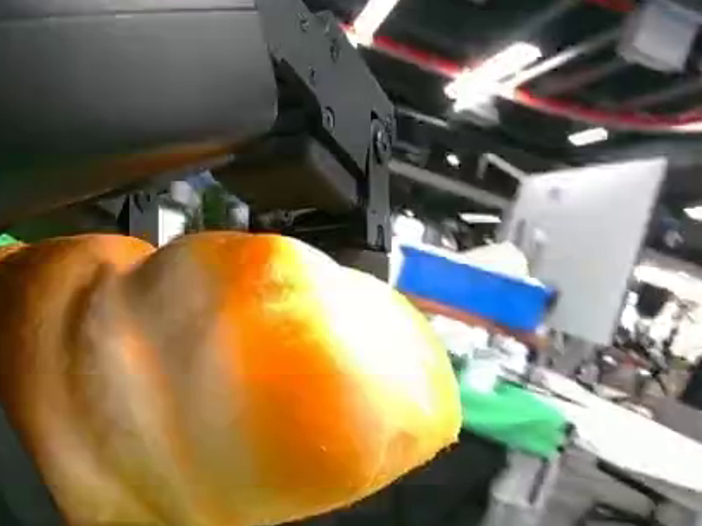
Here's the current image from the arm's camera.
Figure out whether the point at column 92, row 423 or the point at column 430, row 159 is nearer the camera. Reply in plain English.
Closer: the point at column 92, row 423
So how far away from us is the point at column 563, row 138 in this picture? Roughly is fine. Reply in plain English.
It's about 5.8 metres away.
distance camera the point at column 485, row 35
Roughly is fine. Reply in plain English.
5.1 metres or so.
How far away does the point at column 518, row 419 sit from the point where this was shot? Roughly is fine. Reply in plain English.
That's 0.9 metres.
Using depth, how far is the point at column 518, row 419 from the point at column 92, row 423? Roughly is fine. Reply in plain English.
It comes to 0.9 metres.
Q: distance between the point at column 430, row 159 and the point at column 563, row 138? Roughly is fine. Reply in plain English.
Roughly 1.1 metres.
Depth estimate for the point at column 518, row 119, please. Roughly is fine. Reply in plain English.
5.8 metres, roughly.
How far away from the viewer does the point at column 607, row 104 sit? Roughly is fine. Reply in plain English.
Its depth is about 5.4 metres.
